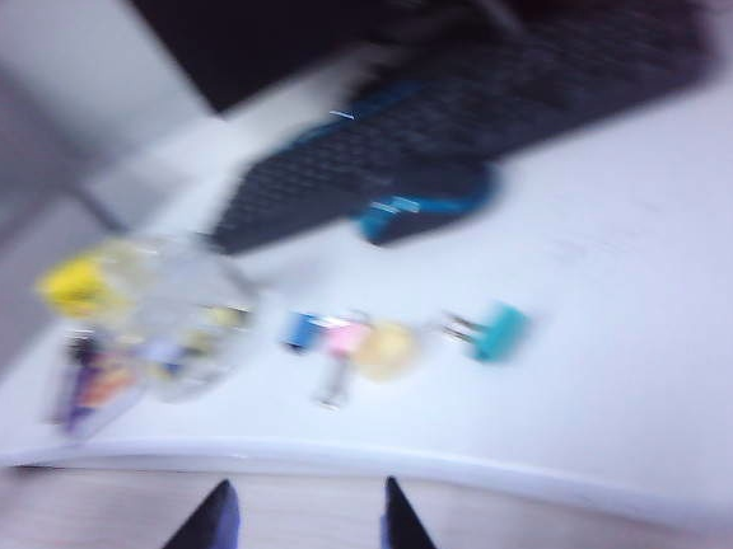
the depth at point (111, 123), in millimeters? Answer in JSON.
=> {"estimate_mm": 868}
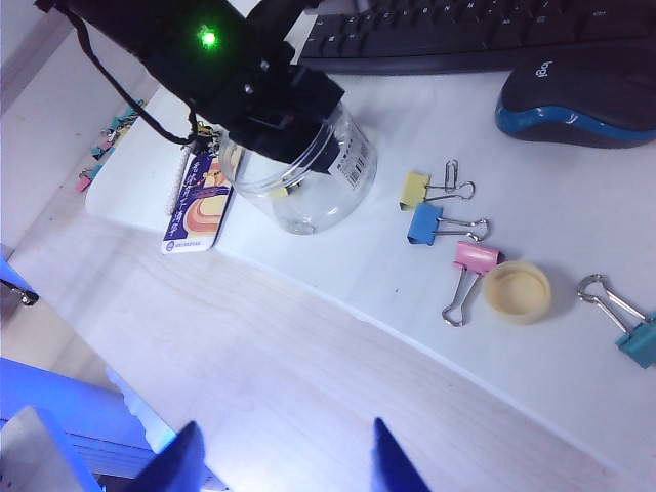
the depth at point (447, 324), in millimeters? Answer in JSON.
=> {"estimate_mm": 267}
